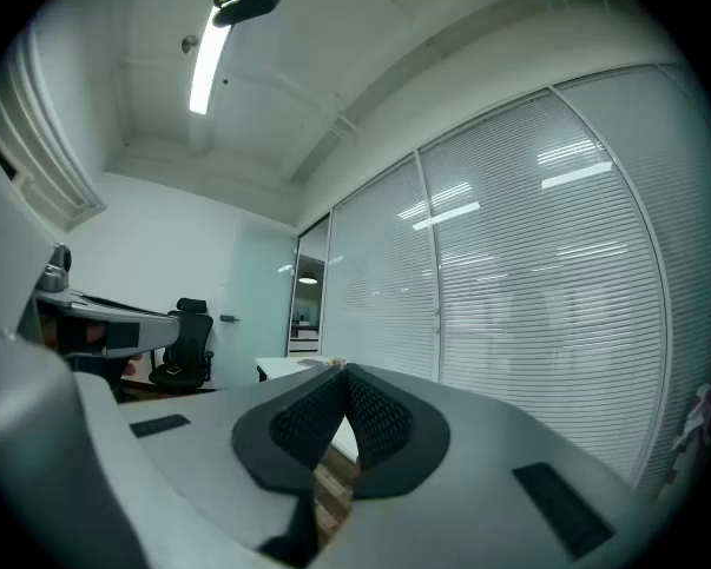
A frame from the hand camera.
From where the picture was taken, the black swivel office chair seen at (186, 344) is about 1362 mm away.
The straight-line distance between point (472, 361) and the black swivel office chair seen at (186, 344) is 2394 mm.
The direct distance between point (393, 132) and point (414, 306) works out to 1665 mm.
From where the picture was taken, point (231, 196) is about 2136 mm away.
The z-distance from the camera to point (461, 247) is 864 mm.
